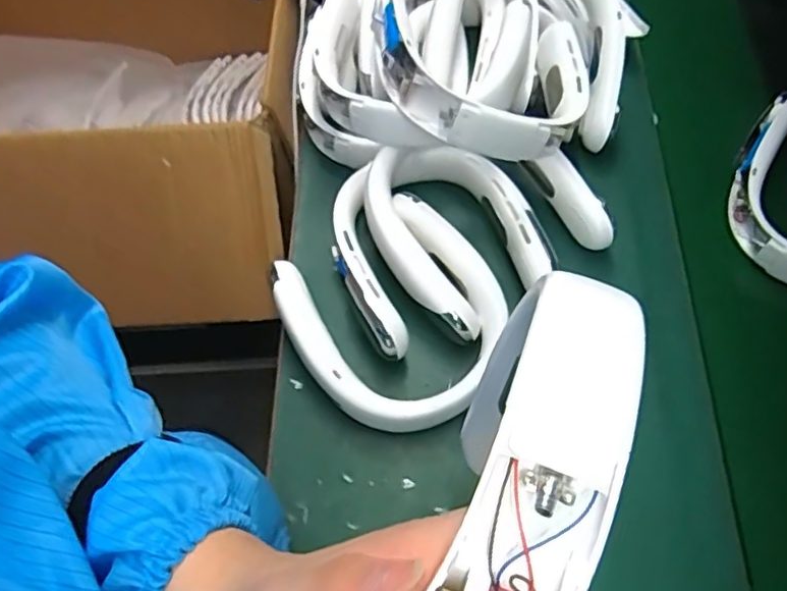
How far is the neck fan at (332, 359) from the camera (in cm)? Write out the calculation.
Edge pixels: (274, 301), (504, 301)
Real span ≈ 20.9 cm
Span in pixels = 504 − 274 = 230 px
Focal length ≈ 630 px
Depth = focal length × real span / span in pixels = 630 × 20.9 / 230 = 57.2 cm
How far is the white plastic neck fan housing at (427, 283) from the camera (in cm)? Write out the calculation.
Edge pixels: (332, 253), (553, 254)
Real span ≈ 21.1 cm
Span in pixels = √((553 − 332)² + (254 − 253)²) = 221 px
Depth = focal length × real span / span in pixels = 630 × 21.1 / 221 = 60.1 cm
